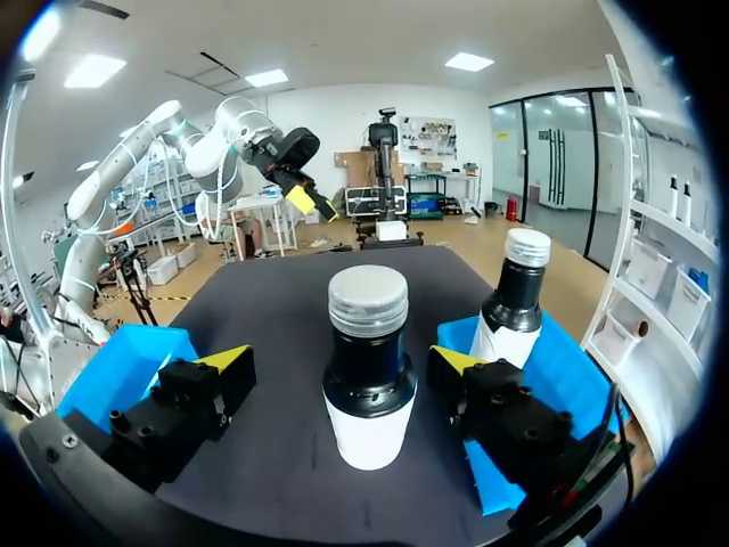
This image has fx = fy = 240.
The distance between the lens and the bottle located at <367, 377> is 0.12 m.
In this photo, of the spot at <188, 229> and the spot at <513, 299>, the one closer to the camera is the spot at <513, 299>.
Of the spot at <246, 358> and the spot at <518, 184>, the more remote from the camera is the spot at <518, 184>.
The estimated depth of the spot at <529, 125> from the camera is 2.65 m.
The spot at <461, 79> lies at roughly 2.86 m from the camera.
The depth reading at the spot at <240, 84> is 2.65 m.
